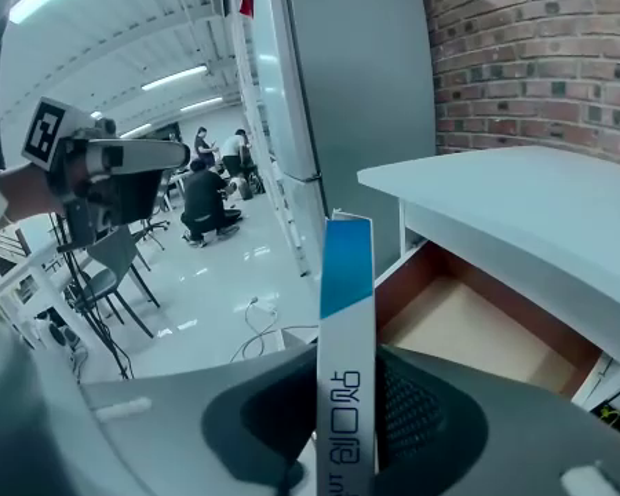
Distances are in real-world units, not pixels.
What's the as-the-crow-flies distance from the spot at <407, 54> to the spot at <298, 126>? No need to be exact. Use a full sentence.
The distance from the spot at <407, 54> to the spot at <298, 126> is 45 cm.
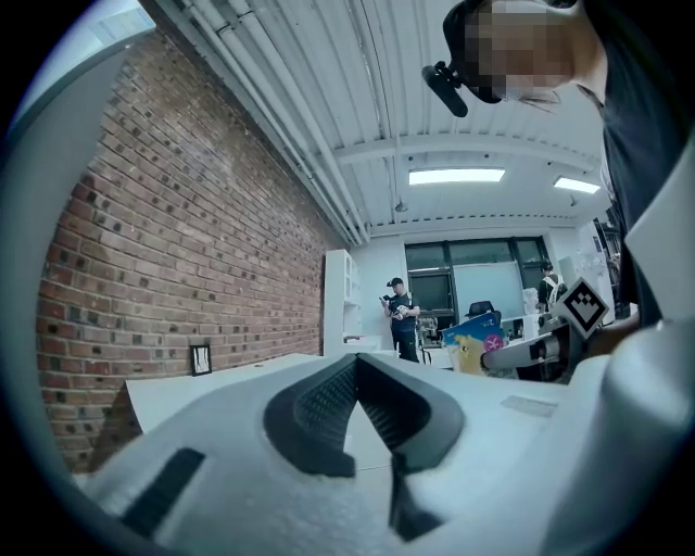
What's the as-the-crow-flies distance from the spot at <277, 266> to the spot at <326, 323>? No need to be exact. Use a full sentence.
The distance from the spot at <277, 266> to the spot at <326, 323> is 92 cm.
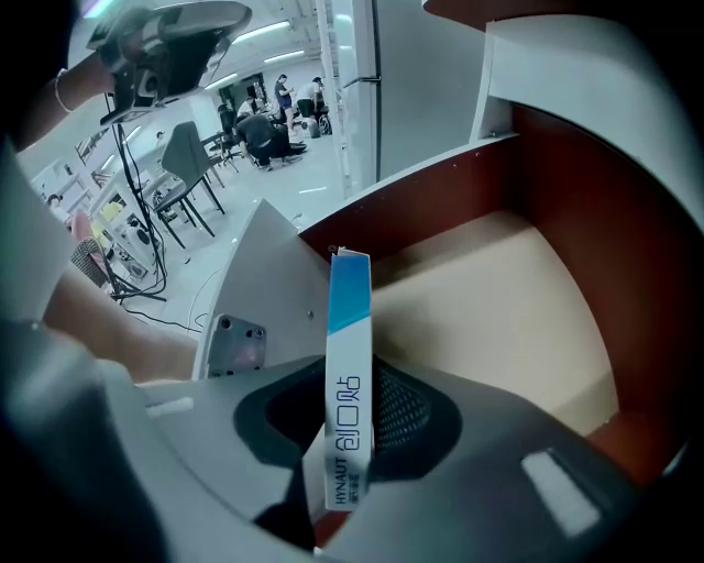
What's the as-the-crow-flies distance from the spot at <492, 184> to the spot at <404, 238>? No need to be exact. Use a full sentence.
The distance from the spot at <492, 184> to the spot at <404, 238> is 12 cm.
